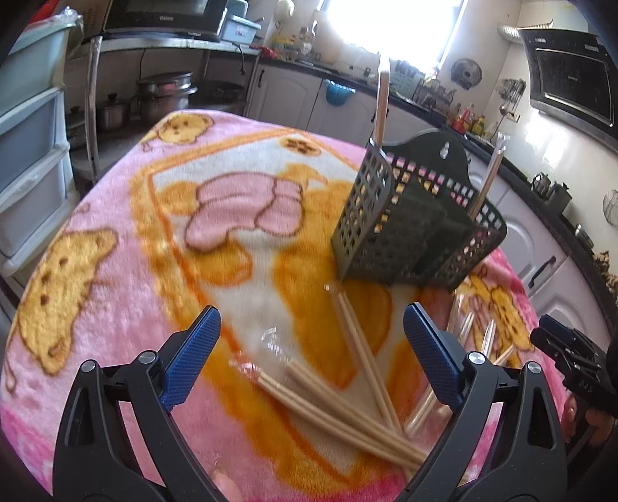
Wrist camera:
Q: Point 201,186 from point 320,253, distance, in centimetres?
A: Estimated: 17.3 centimetres.
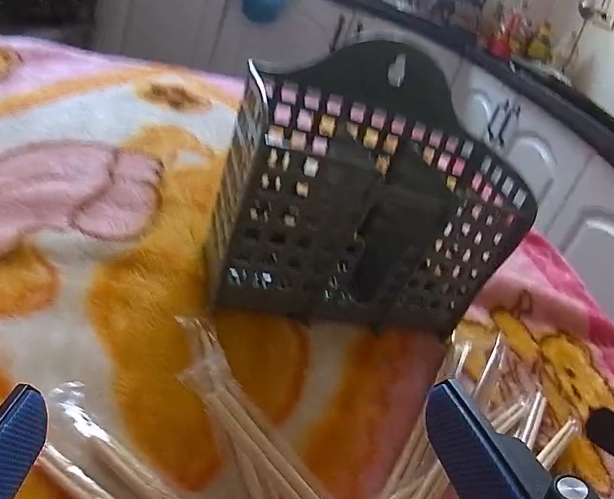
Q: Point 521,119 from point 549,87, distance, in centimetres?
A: Estimated: 13.9 centimetres.
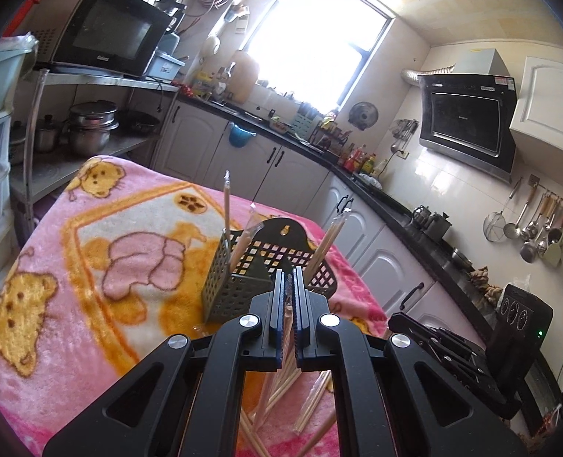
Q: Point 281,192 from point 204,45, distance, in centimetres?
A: Estimated: 139.0 centimetres.
